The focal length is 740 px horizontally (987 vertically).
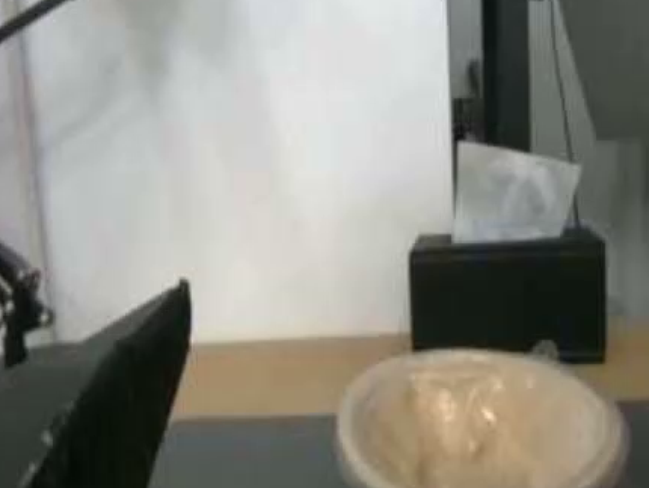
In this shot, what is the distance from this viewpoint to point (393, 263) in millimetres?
909

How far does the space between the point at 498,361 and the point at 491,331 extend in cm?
26.1

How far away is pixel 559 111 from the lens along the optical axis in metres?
2.853

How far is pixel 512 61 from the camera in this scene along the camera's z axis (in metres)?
1.000

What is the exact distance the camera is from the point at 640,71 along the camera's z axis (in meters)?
1.872

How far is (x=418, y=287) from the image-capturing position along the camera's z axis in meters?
0.734

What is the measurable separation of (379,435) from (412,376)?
0.053 metres

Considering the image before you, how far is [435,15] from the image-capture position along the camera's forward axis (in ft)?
2.900

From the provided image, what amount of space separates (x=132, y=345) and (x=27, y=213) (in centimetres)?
92.6

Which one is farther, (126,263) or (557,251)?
(126,263)

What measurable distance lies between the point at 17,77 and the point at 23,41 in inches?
1.49

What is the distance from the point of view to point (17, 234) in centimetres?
97.3

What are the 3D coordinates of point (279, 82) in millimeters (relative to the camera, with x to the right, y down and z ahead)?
(-51, -146, 925)

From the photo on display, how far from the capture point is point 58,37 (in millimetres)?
979

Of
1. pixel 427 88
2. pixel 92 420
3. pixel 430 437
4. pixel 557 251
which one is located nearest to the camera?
pixel 92 420

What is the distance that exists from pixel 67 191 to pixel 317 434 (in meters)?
0.526

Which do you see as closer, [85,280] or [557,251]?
[557,251]

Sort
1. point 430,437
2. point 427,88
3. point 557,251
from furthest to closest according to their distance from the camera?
1. point 427,88
2. point 557,251
3. point 430,437

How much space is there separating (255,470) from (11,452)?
47.0cm

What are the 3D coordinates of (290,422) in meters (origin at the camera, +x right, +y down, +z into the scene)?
(-0.028, 0.117, 0.638)

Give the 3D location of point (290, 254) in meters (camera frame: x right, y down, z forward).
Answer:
(-0.040, 0.012, 0.934)

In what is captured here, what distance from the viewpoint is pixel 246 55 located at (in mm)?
932
